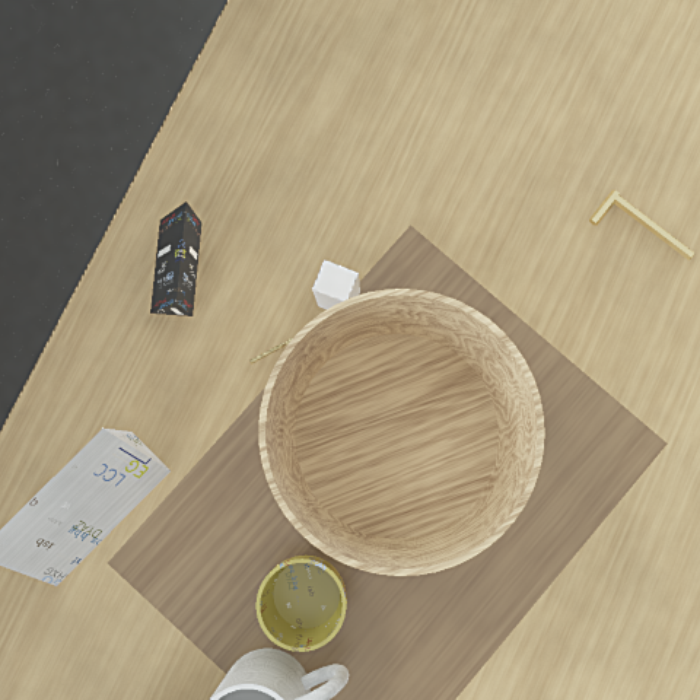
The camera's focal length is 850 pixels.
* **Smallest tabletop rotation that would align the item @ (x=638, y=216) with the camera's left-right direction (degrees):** 39°
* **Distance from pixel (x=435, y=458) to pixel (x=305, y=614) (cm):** 15.6 cm
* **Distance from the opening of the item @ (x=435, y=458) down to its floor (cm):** 11.3 cm
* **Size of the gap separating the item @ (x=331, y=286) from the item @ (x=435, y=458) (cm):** 0.8 cm
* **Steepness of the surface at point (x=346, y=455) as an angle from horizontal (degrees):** 0°
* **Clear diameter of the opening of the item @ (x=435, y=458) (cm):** 17.9 cm
